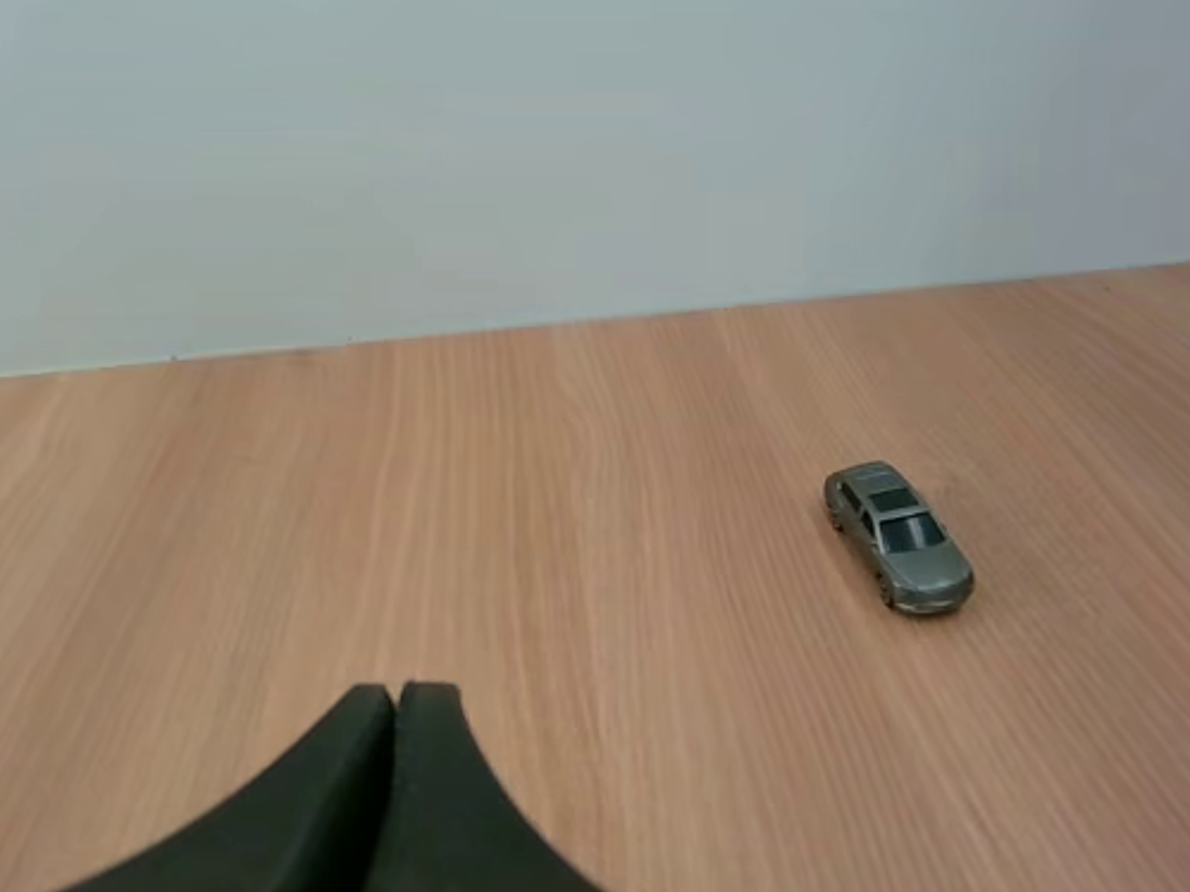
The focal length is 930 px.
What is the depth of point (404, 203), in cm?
44.9
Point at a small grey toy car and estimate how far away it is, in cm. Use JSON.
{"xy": [924, 578], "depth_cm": 28.7}
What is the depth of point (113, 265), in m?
0.463
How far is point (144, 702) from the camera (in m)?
0.294
